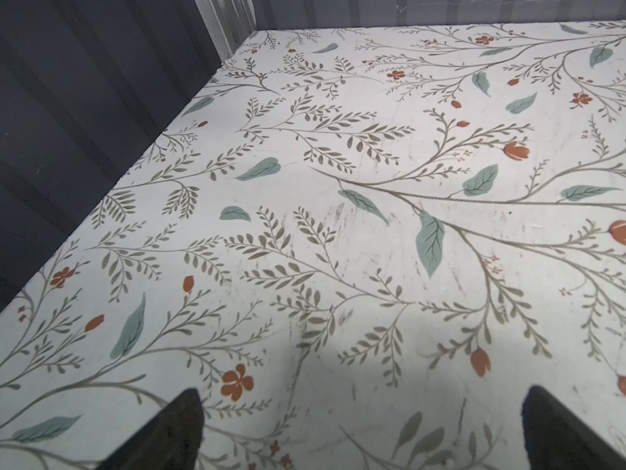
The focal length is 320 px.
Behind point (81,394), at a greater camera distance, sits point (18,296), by 0.05 m.
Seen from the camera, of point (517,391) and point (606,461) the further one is point (517,391).
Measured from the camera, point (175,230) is 0.22 m away.
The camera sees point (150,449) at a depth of 0.08 m.
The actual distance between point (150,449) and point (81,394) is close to 0.12 m.
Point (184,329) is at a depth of 0.18 m.
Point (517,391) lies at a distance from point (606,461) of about 0.07 m.
